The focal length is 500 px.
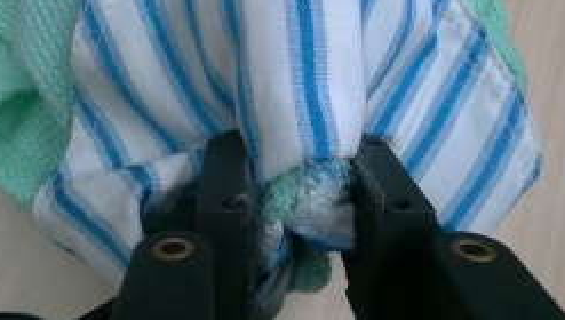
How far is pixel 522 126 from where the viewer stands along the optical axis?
4.25 inches

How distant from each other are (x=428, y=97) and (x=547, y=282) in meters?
0.111

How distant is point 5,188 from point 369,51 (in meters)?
0.108

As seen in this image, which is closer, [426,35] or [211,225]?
[211,225]

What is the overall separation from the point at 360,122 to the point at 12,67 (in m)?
0.107

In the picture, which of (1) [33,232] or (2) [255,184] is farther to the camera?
(1) [33,232]

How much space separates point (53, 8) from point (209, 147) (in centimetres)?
6.2

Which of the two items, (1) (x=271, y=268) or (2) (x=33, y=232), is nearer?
(1) (x=271, y=268)

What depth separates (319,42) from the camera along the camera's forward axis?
0.288 feet

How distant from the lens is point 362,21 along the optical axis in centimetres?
9.3

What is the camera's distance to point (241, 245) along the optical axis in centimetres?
7.8

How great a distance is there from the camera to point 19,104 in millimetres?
141

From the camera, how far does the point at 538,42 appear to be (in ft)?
0.698

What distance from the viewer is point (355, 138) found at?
0.303 feet

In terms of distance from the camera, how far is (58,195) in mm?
105

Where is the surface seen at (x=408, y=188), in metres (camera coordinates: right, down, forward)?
(0.020, 0.005, 0.083)

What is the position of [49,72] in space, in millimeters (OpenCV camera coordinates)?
(-59, -22, 120)
